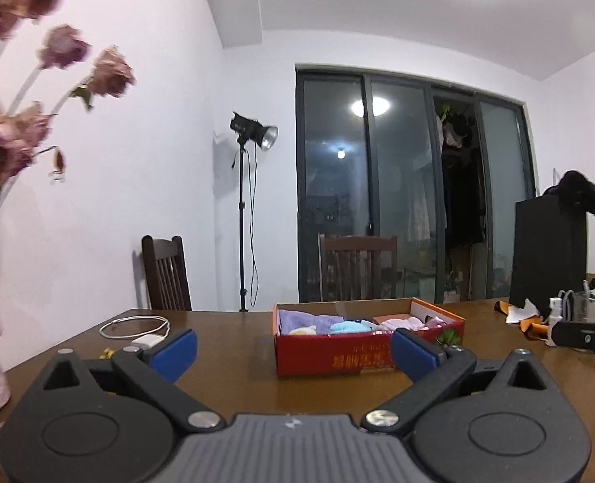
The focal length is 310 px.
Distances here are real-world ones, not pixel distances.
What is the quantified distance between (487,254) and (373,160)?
131.8 cm

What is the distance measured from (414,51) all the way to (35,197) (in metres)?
2.81

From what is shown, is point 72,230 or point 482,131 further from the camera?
point 482,131

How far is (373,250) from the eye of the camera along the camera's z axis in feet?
4.88

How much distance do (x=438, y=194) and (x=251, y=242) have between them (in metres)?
1.53

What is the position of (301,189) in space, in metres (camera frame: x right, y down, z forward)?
(0.032, -0.386, 2.249)

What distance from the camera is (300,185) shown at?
2.23 meters

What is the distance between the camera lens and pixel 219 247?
2.11 m

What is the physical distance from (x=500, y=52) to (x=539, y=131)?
876 millimetres

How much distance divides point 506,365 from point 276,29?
272.6 centimetres

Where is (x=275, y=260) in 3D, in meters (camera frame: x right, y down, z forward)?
(-0.156, 0.133, 2.142)

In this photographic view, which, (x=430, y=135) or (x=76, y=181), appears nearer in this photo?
(x=76, y=181)

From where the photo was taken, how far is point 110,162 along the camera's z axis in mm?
753

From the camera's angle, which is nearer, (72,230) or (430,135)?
(72,230)

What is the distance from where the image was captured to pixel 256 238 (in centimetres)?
213.1

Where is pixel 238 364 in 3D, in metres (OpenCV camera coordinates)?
(-0.101, 0.208, 0.481)

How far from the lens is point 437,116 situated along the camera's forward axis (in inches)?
102.07

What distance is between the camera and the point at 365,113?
2277 mm

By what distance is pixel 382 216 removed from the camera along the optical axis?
7.618ft

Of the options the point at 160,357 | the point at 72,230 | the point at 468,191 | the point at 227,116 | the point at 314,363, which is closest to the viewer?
the point at 160,357

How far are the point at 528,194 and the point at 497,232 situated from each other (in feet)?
1.91

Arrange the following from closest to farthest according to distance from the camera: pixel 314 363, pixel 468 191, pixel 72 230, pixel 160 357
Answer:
pixel 160 357 < pixel 314 363 < pixel 72 230 < pixel 468 191

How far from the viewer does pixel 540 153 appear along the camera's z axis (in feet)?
7.27
